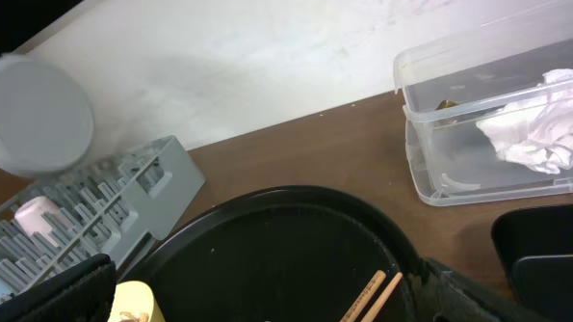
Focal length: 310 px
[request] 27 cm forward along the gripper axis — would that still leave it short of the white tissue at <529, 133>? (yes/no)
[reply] No.
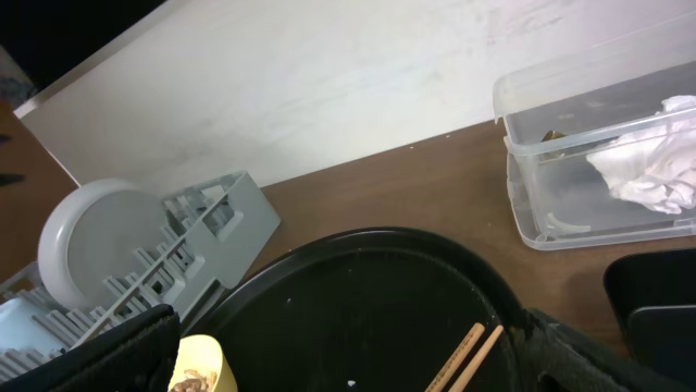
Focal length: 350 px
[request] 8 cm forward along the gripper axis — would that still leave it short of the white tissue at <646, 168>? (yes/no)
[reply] Yes.
